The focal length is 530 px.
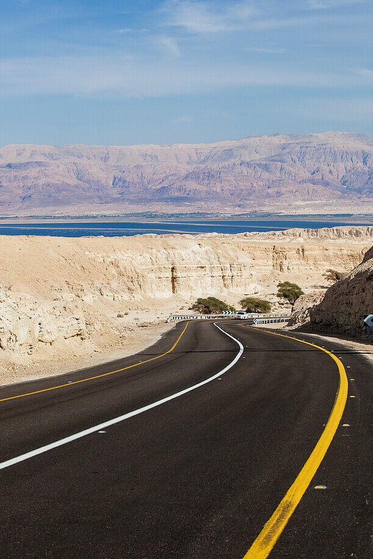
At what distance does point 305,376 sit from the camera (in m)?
11.9

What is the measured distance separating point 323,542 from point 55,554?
2.04 meters

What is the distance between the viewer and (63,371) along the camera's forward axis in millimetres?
14863

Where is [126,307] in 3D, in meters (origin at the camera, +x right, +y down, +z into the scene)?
(-7.30, 3.43, 63.69)

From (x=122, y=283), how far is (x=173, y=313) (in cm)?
923

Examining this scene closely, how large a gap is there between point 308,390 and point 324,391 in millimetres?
306

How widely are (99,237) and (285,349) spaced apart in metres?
63.9

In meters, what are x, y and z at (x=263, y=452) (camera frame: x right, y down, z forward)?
(0.91, 2.05, 6.21)

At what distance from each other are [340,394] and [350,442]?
3.17m

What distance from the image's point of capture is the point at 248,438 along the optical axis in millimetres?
6806

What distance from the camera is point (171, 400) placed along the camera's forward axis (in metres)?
9.41

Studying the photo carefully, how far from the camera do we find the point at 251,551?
12.8 feet

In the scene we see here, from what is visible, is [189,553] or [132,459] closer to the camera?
[189,553]

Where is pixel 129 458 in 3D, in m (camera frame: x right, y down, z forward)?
(-0.66, 2.08, 6.05)

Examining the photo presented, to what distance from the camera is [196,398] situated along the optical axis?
9541mm

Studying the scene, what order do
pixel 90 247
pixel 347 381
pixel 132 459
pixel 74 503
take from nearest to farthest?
1. pixel 74 503
2. pixel 132 459
3. pixel 347 381
4. pixel 90 247

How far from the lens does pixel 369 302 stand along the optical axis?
22.8 meters

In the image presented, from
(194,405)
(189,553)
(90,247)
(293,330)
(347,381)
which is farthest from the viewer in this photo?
(90,247)

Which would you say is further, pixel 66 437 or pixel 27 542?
pixel 66 437

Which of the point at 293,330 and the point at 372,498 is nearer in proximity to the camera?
the point at 372,498

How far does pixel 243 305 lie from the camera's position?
72.1m

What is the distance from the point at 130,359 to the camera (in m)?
17.7

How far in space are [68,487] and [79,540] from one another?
1.15 metres
